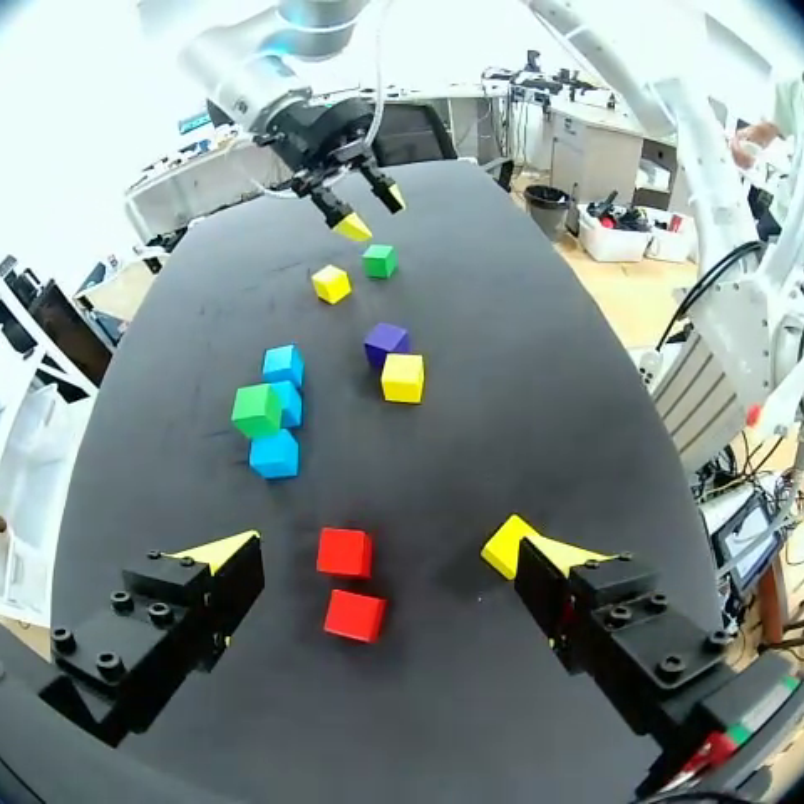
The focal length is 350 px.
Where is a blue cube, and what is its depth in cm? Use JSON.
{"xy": [273, 453], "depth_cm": 26.6}
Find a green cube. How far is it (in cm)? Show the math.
Position in the image: (258, 406)
Edges: (257, 386), (257, 438)
Span in the image = 438 - 386 = 52 px
True span ≈ 4.1 cm
Depth = focal length * true span / span in the image = 350 * 4.1 / 52 = 27.6 cm
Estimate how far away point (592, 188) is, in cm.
141.2
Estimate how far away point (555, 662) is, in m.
0.176
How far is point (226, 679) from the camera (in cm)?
19.3
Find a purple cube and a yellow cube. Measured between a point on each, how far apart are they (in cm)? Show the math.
Purple cube: at (389, 339), depth ≈ 31.2 cm
Yellow cube: at (402, 369), depth ≈ 29.2 cm
Offset in the image plane ≈ 3.2 cm
Depth offset = 31.2 - 29.2 = 2.0 cm
Straight-line distance = sqrt(offset in the image plane^2 + depth offset^2) = sqrt(3.2^2 + 2.0^2) = 3.8 cm
